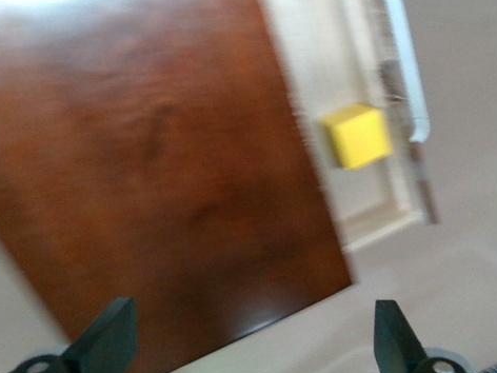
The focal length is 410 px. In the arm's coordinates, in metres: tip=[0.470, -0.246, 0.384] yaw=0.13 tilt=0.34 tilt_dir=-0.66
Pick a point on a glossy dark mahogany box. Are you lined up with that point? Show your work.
Glossy dark mahogany box: at (138, 137)
Going straight down, the gripper lands at: (209, 169)
Error right in the picture ≈ -0.052 m
Error up in the picture ≈ 0.032 m
Picture right, in the arm's axes = (cos(yaw), sin(yaw)) = (cos(0.13), sin(0.13)) = (0.992, 0.130)
Picture up, in the arm's axes = (-sin(yaw), cos(yaw)) = (-0.130, 0.992)
Move = error right × picture right + error up × picture up = -0.052 × (0.992, 0.130) + 0.032 × (-0.130, 0.992) = (-0.056, 0.025) m
New position = tip + move = (0.470, -0.246) + (-0.056, 0.025) = (0.414, -0.221) m
Distance to move = √((-0.056)² + 0.025²) = 0.061 m
Lined up (within 0.02 m)? 0.061 ≥ 0.02, so no
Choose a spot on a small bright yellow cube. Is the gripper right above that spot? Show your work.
Small bright yellow cube: at (358, 136)
Going straight down, the gripper lands at: (209, 169)
Error right in the picture ≈ 0.154 m
Error up in the picture ≈ 0.002 m
Picture right, in the arm's axes = (cos(yaw), sin(yaw)) = (cos(0.13), sin(0.13)) = (0.992, 0.130)
Picture up, in the arm's axes = (-sin(yaw), cos(yaw)) = (-0.130, 0.992)
Move = error right × picture right + error up × picture up = 0.154 × (0.992, 0.130) + 0.002 × (-0.130, 0.992) = (0.153, 0.022) m
New position = tip + move = (0.470, -0.246) + (0.153, 0.022) = (0.623, -0.224) m
Distance to move = √(0.153² + 0.022²) = 0.155 m
Lined up (within 0.02 m)? 0.155 ≥ 0.02, so no
